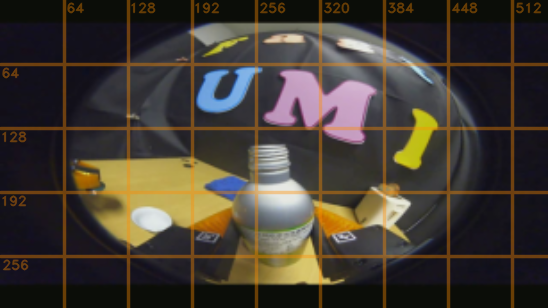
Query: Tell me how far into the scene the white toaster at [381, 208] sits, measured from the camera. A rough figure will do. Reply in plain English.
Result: Close to 33 centimetres.
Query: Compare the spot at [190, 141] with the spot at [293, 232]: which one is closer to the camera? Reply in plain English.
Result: It's the spot at [293, 232].
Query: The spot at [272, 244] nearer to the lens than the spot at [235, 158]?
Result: yes
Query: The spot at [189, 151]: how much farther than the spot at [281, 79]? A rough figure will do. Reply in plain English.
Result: The spot at [189, 151] is 17 centimetres farther back.
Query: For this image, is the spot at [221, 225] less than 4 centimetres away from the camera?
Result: no
